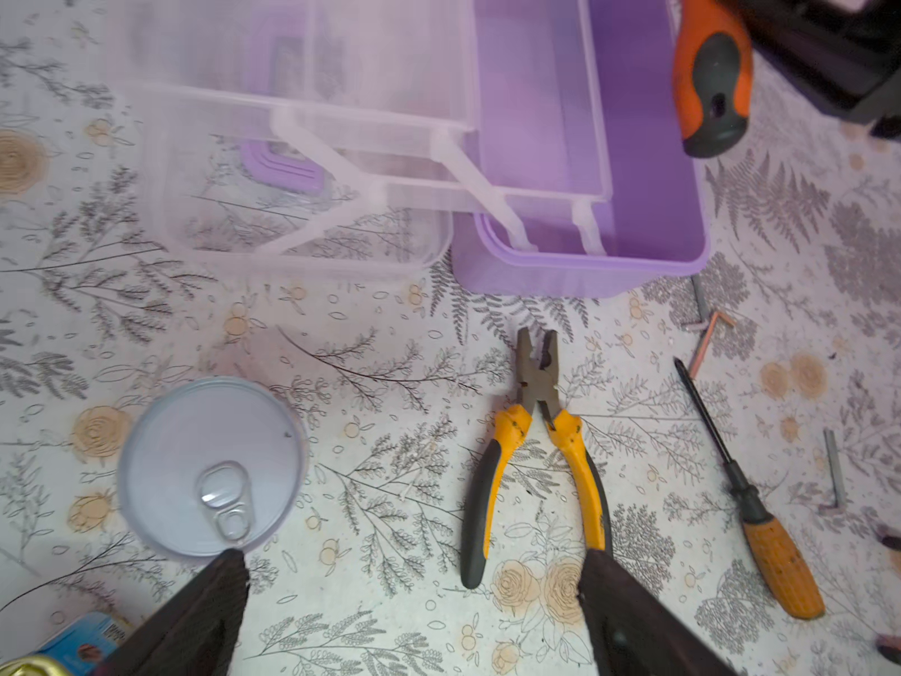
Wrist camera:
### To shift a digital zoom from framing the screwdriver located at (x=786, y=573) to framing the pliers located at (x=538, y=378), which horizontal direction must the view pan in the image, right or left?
left

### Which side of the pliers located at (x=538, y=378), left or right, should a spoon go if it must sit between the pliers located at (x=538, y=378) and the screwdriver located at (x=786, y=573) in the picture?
right

